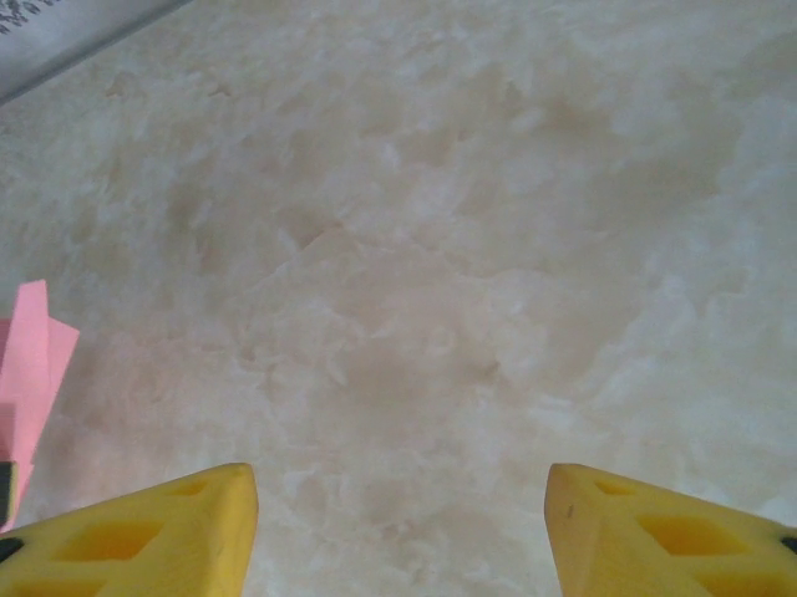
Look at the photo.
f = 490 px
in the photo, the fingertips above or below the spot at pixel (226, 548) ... above
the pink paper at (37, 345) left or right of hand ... left
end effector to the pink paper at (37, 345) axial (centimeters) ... 19
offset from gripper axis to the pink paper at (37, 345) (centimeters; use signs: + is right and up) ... -22, -8
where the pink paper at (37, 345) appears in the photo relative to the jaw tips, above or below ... above
